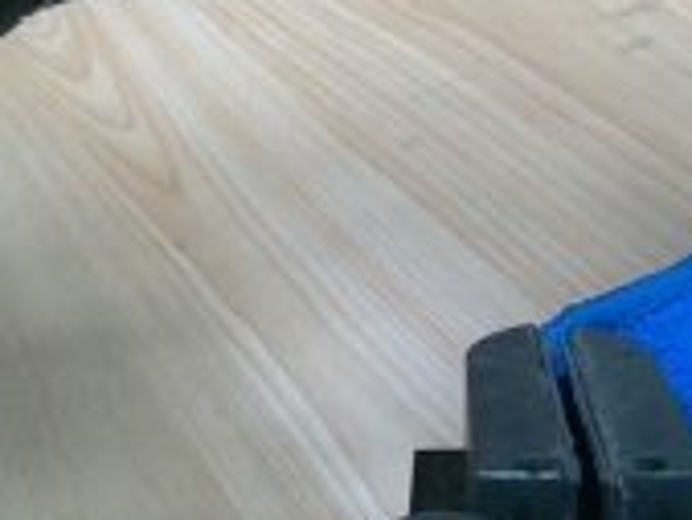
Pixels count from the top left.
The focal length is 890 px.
Prompt: Looking at this photo, what's the depth of the spot at (124, 42) in millimetres? No need to be exact.
Response: Approximately 362 mm.

Prompt: Camera distance of the spot at (206, 309) in millimetres? No need to be exact.
Response: 254 mm or so.

Prompt: Need depth of the spot at (603, 133) from the camera. [millimetres] No need to be exact.
Response: It's roughly 291 mm from the lens.

Prompt: In the actual world, the spot at (603, 133) is how far from the spot at (358, 264) in millimetres? No need to be exact.
Response: Roughly 97 mm in a straight line.

Prompt: camera to the spot at (186, 145) distance pls
[millimetres] No need to be exact.
Response: Roughly 311 mm from the viewpoint.

